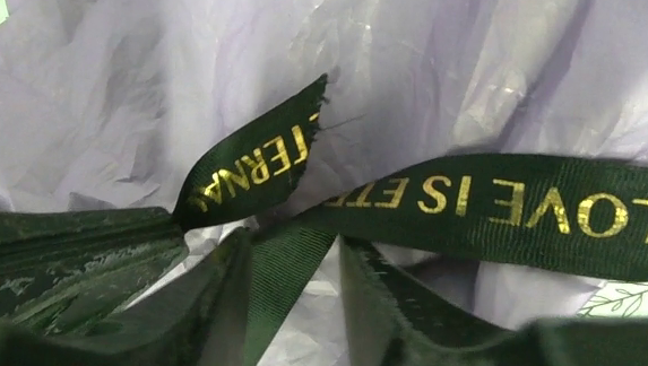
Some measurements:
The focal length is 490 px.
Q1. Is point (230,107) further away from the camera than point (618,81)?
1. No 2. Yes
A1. 2.

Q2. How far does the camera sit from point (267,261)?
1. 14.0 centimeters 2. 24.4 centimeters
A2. 1.

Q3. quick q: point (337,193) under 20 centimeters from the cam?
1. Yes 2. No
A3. 1.

